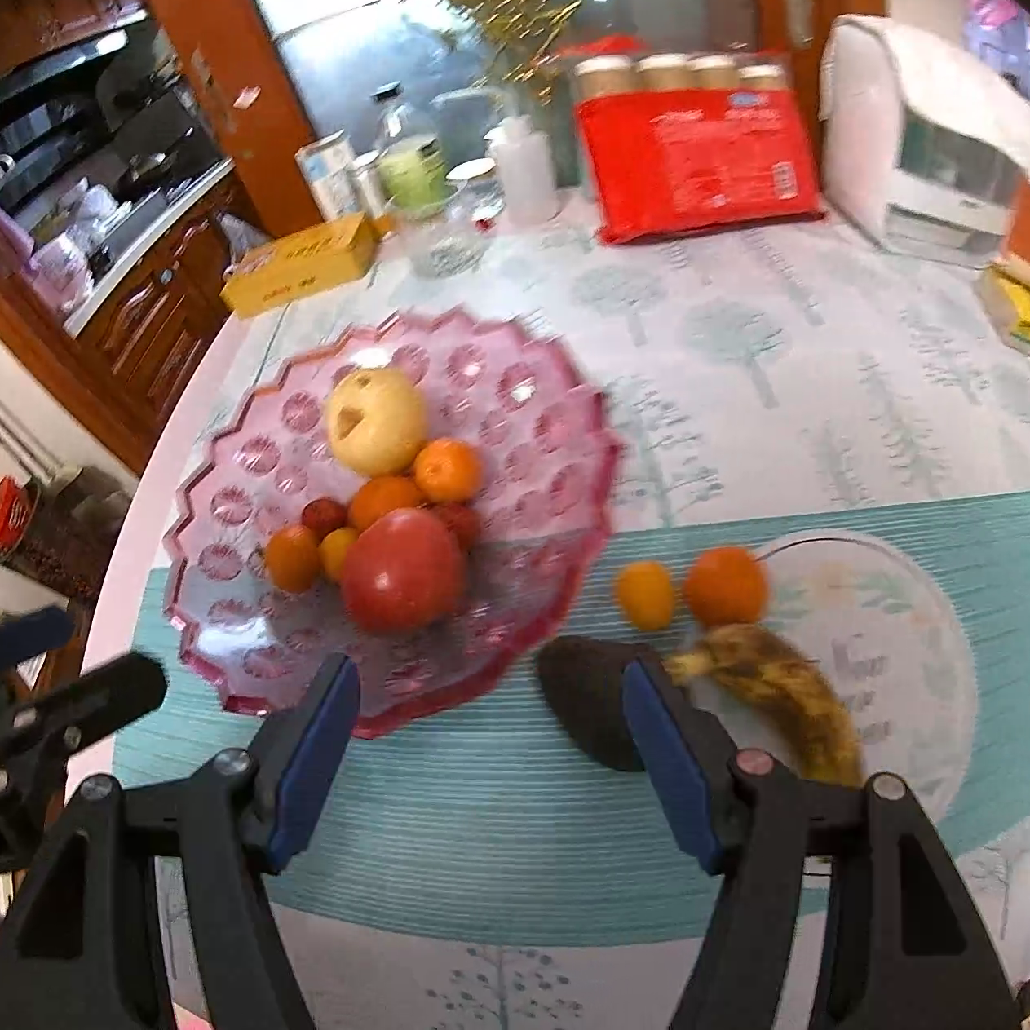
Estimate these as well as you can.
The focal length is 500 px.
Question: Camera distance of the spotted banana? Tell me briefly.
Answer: 19.3 cm from the camera.

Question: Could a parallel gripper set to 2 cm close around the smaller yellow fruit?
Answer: nope

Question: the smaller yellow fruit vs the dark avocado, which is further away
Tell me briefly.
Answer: The smaller yellow fruit is further away.

